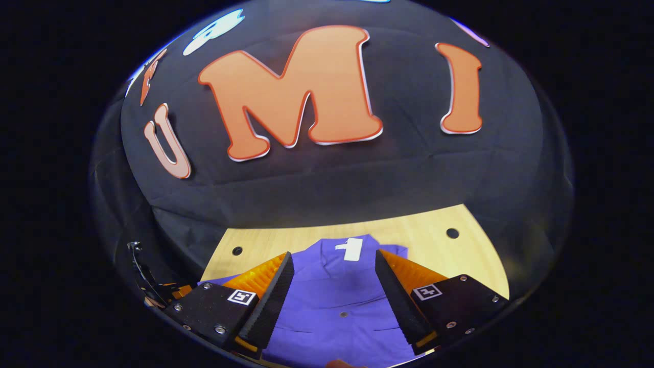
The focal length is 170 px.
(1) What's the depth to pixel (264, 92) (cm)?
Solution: 24 centimetres
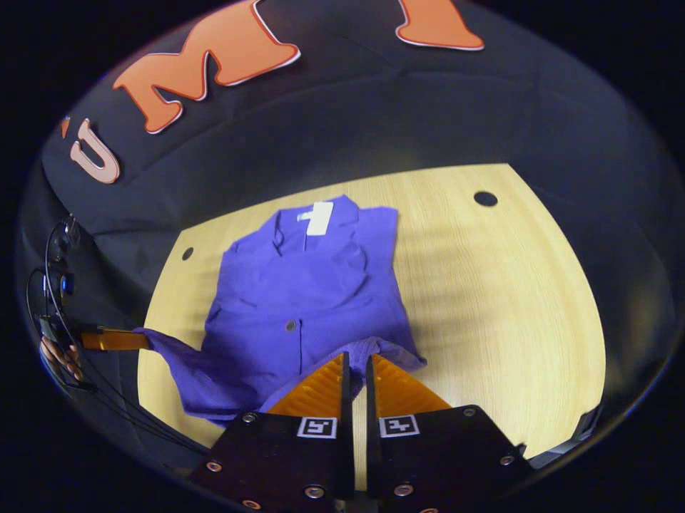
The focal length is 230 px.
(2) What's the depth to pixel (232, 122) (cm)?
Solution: 33 centimetres
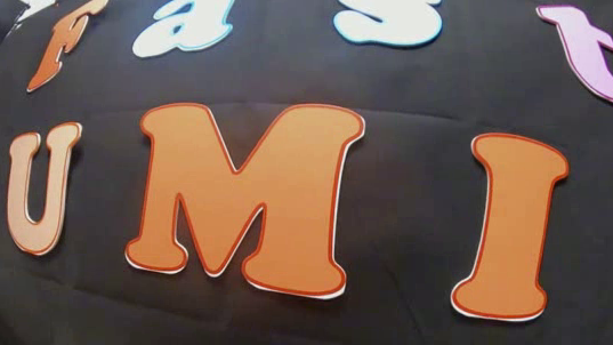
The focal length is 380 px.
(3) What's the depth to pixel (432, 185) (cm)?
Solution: 48 centimetres
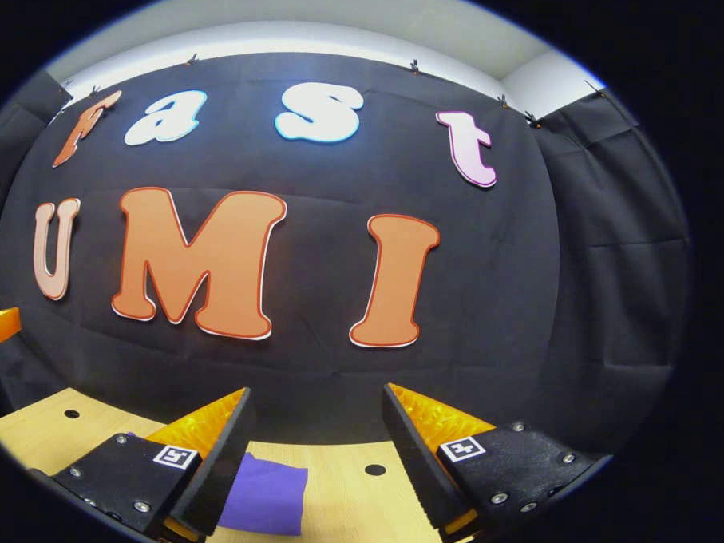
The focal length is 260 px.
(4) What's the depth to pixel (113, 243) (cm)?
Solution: 19 centimetres
